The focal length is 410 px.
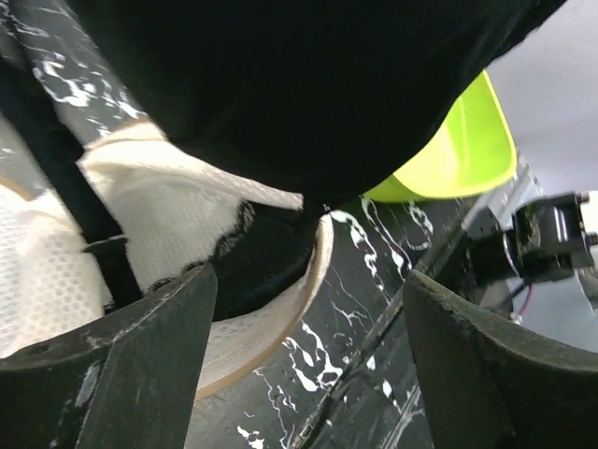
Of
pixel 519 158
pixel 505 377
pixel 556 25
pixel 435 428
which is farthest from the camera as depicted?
pixel 519 158

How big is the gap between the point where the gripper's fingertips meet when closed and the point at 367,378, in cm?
27.1

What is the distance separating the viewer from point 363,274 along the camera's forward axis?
0.418 meters

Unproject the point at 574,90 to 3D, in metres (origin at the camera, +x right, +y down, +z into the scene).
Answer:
(0.418, -0.203, 0.594)

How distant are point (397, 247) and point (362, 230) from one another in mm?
53

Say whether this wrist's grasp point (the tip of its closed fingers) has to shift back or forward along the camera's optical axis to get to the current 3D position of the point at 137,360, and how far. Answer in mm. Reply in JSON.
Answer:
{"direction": "back", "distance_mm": 61}

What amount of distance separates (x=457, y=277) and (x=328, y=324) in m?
0.212

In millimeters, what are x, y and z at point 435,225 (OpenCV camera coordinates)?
(175, 2, 511)

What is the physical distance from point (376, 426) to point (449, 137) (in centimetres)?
40.4

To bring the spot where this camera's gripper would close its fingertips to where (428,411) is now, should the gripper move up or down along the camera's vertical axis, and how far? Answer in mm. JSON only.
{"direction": "down", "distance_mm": 34}

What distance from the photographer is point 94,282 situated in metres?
0.228

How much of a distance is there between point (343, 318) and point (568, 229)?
0.249 meters

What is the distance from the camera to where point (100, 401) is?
73 millimetres

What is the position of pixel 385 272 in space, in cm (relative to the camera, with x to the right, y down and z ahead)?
(9.4, 5.2, 43.6)

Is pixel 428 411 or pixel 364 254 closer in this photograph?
pixel 428 411

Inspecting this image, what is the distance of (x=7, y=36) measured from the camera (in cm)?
29.8

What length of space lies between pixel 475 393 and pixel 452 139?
550 millimetres

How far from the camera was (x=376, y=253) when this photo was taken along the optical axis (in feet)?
1.433

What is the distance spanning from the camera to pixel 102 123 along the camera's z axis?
0.316 meters

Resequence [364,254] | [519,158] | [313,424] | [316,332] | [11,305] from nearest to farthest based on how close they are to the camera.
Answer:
[11,305]
[313,424]
[316,332]
[364,254]
[519,158]

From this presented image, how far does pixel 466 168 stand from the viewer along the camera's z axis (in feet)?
1.823

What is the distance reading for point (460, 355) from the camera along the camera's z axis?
90 mm

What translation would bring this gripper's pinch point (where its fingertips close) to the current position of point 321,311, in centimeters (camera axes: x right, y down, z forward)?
(1.9, 6.0, 22.6)

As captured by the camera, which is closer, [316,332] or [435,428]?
[435,428]

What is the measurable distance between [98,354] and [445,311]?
3.07 inches

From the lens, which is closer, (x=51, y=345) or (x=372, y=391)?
(x=51, y=345)

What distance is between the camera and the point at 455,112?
0.572 meters
